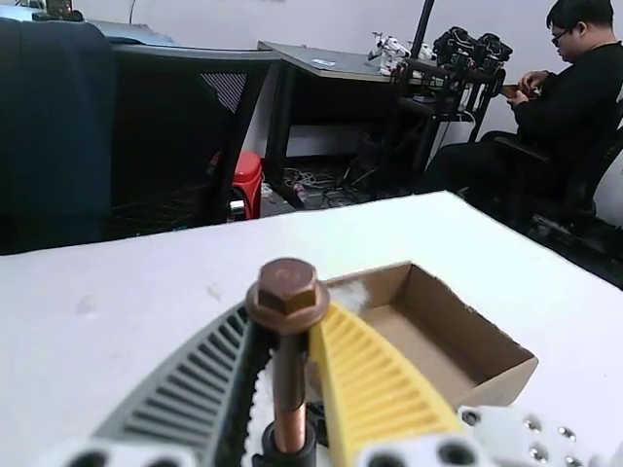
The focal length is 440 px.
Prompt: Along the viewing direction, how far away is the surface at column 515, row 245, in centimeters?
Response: 64.3

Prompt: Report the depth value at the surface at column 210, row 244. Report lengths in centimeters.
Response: 50.9

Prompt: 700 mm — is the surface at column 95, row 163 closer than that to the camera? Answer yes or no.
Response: Yes

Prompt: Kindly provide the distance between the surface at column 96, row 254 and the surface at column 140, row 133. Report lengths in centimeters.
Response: 20.4

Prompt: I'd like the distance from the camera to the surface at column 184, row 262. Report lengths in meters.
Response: 0.470

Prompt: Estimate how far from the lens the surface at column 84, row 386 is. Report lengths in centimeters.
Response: 31.7

